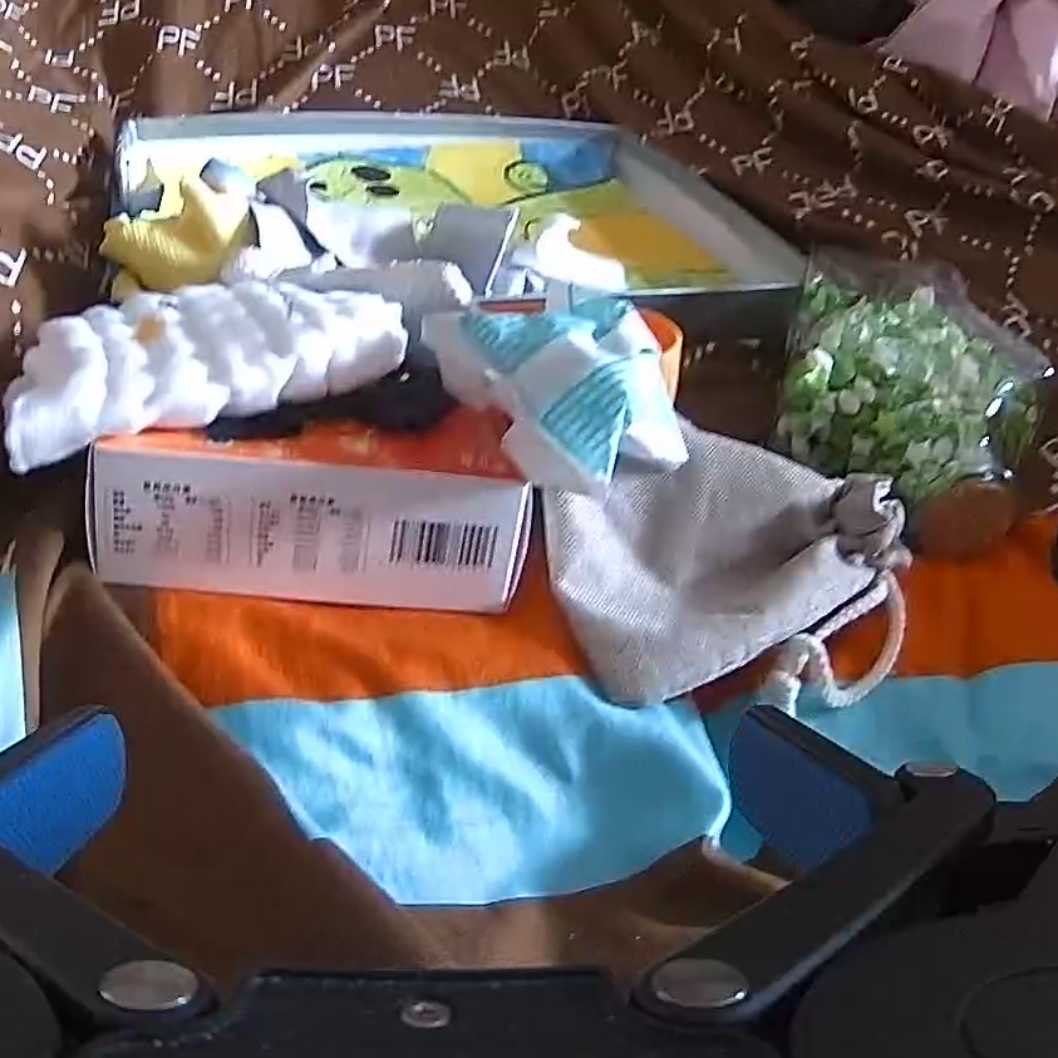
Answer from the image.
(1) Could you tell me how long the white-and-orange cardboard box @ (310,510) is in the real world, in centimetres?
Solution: 12.9cm.
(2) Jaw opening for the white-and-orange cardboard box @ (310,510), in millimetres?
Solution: 51mm.
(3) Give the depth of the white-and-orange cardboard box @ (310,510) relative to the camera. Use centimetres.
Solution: 26.8cm.
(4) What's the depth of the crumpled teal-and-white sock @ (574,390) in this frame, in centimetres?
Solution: 25.6cm.
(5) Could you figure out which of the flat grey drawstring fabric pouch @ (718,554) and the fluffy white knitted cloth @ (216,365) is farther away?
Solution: The flat grey drawstring fabric pouch.
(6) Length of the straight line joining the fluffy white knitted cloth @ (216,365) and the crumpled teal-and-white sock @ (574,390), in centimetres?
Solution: 10.2cm.
